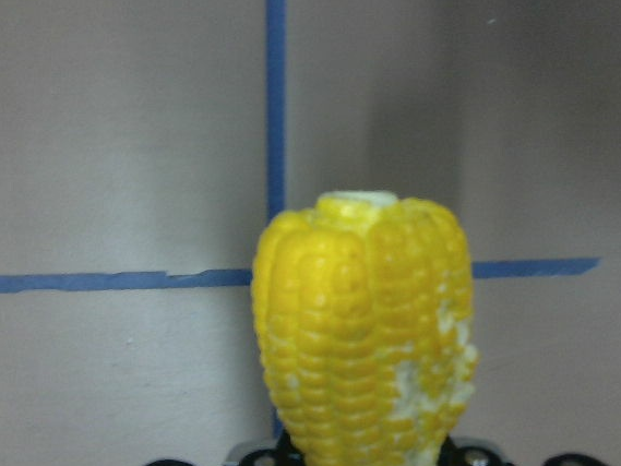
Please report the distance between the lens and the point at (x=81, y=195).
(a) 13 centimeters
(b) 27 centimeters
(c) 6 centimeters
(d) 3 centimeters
(b)
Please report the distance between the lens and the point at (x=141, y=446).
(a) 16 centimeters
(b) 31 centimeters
(b)
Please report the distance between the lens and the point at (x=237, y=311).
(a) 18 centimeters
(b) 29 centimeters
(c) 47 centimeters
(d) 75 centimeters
(b)
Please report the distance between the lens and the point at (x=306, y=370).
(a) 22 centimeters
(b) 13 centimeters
(b)
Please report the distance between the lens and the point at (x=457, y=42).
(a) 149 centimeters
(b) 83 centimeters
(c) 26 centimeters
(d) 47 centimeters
(c)
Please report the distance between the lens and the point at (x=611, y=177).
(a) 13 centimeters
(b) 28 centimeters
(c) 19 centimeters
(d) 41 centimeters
(b)
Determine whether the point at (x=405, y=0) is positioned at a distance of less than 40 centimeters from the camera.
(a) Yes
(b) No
(a)
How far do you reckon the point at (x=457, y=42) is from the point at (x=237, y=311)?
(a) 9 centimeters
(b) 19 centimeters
(b)
